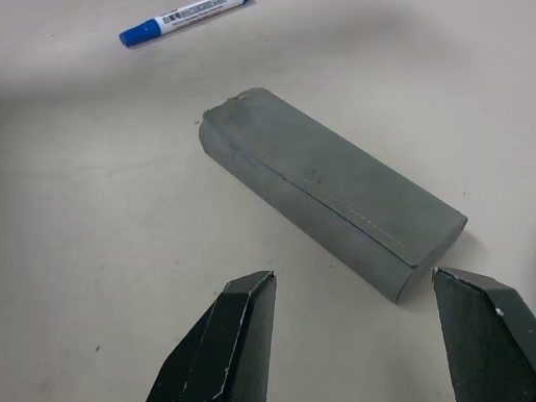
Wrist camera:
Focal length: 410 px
1. Measured side to side, is the grey case larger than 3.8 cm?
yes
2. What's the distance to the grey case from the camera position in centimeters? No need to be exact.
approximately 18 cm
